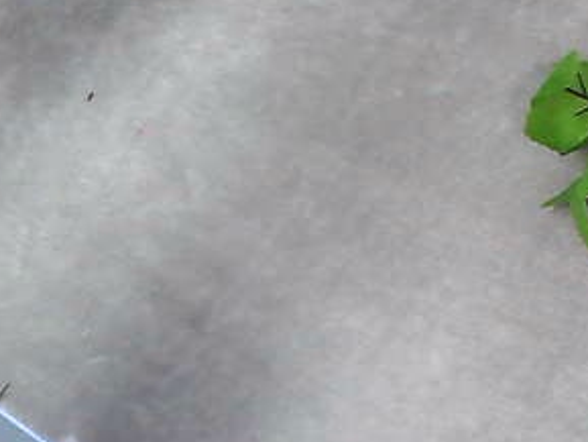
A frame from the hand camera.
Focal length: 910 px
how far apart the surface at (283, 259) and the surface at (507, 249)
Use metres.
Estimated: 0.100 metres.
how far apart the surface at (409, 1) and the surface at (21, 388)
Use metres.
Estimated: 0.255 metres.
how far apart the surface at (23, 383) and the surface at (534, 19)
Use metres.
Estimated: 0.285 metres.
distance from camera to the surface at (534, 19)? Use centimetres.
The depth is 40.5 centimetres.
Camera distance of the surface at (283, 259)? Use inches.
Around 16.0 inches.
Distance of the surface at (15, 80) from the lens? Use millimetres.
Maybe 529 millimetres.
